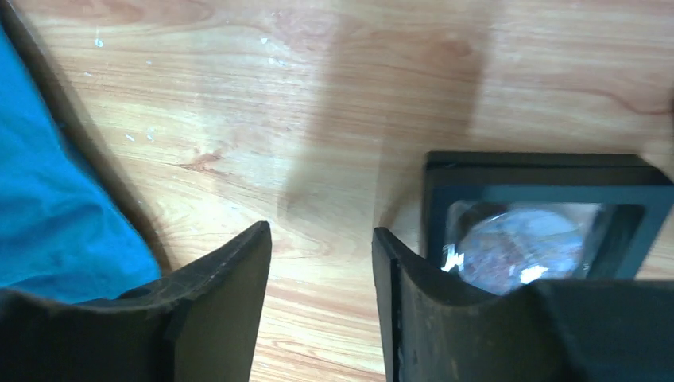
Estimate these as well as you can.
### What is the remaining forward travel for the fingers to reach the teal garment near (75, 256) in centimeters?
0.9 centimeters

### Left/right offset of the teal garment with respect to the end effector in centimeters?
left: 13.7 centimeters

